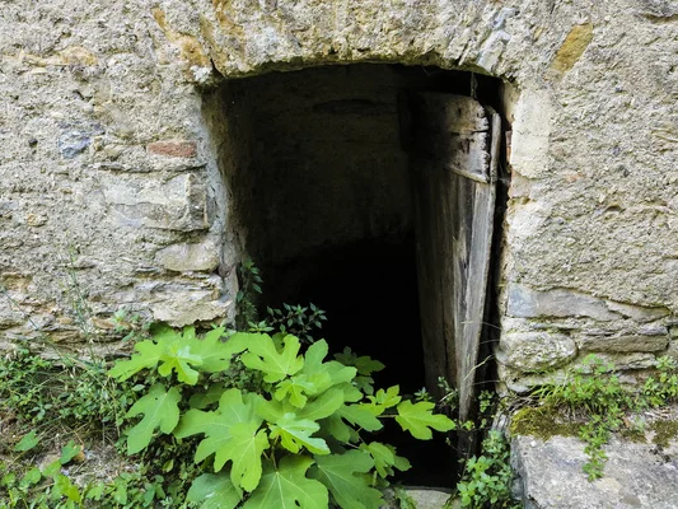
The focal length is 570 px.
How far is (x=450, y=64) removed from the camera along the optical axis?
1.87 m

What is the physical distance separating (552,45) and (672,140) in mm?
520

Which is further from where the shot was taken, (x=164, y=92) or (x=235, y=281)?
(x=235, y=281)

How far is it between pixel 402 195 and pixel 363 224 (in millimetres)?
367

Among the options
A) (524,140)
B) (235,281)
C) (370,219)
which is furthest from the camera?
(370,219)

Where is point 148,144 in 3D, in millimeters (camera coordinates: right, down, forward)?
(-676, -390, 2029)

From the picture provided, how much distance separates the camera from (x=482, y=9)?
1.76 metres

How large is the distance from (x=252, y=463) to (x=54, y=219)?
1.19 meters

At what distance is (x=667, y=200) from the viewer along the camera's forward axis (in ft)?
6.32

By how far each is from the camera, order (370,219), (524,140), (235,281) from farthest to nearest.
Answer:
(370,219)
(235,281)
(524,140)

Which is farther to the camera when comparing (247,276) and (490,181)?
(247,276)

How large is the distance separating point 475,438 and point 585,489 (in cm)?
73

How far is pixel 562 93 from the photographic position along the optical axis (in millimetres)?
1826

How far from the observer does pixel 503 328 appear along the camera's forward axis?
2.19 meters

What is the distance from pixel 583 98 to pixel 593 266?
0.59 metres

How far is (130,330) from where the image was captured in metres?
2.29

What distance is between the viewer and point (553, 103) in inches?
72.4

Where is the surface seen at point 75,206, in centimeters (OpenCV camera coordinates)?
(-98, -18, 214)

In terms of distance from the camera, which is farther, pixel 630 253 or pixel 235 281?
pixel 235 281

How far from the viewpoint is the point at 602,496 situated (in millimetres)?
1819

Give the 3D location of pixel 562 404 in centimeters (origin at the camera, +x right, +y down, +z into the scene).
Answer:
(85, 57, 215)

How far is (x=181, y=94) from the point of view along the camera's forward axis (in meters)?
1.96

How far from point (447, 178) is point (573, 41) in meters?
0.94
